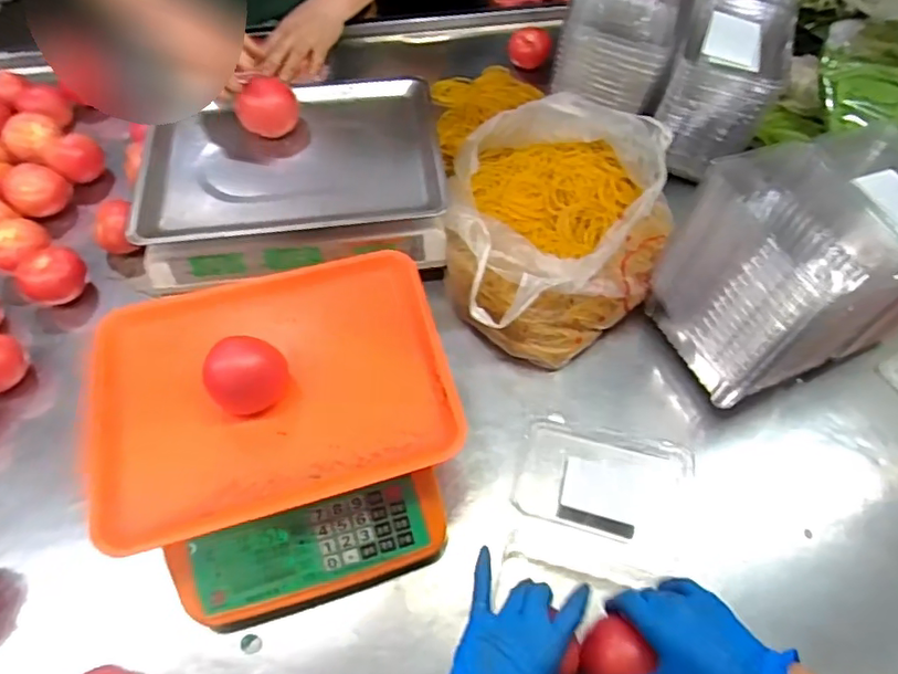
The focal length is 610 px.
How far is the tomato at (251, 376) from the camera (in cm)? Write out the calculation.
Opposite edges: (202, 377), (290, 377)
Physical size ≈ 7.5 cm
Size in the image = 290 − 202 = 88 px
Distance = focal length × physical size ÷ size in the image = 610 × 7.5 ÷ 88 = 52.0 cm
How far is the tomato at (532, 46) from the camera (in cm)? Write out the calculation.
Opposite edges: (507, 46), (552, 46)
Physical size ≈ 7.1 cm
Size in the image = 552 − 507 = 45 px
Distance = focal length × physical size ÷ size in the image = 610 × 7.1 ÷ 45 = 96.2 cm
